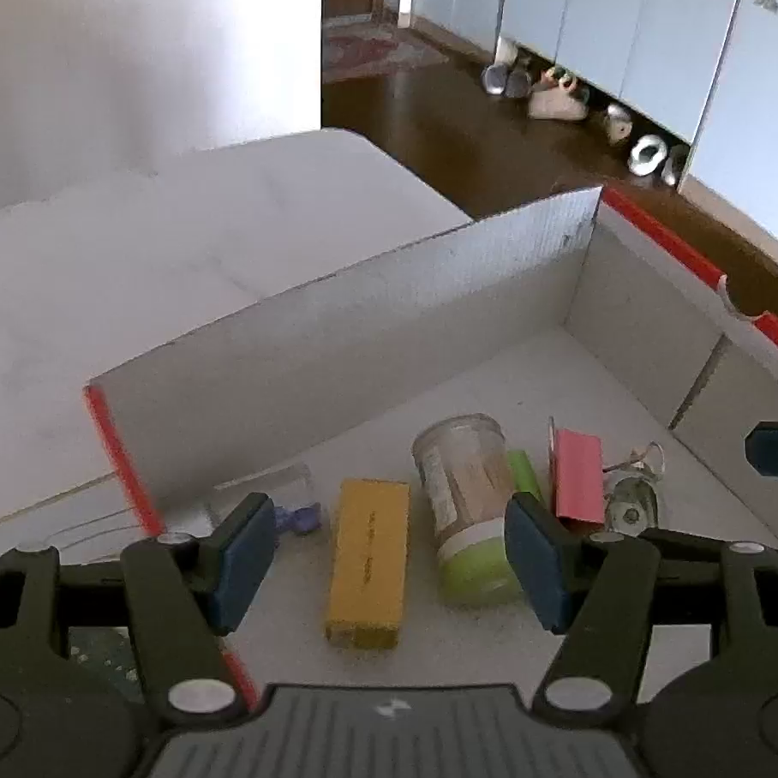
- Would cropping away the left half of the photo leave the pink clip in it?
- yes
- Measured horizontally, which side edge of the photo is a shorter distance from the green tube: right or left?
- right
